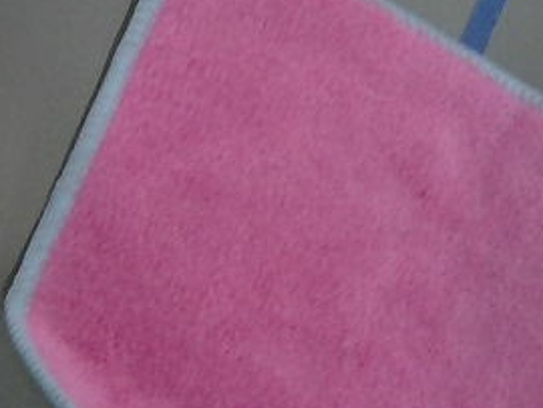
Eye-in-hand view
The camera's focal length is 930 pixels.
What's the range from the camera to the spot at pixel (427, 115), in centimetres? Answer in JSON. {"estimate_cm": 29.8}
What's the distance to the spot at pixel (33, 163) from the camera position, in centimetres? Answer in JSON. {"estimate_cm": 24.6}
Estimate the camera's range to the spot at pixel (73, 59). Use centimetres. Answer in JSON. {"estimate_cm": 24.9}
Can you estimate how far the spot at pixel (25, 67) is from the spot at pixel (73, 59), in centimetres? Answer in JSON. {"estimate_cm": 1.4}
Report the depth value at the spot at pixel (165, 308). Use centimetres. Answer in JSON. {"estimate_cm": 26.3}
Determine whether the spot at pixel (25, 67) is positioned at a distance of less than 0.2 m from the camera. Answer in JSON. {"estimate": false}
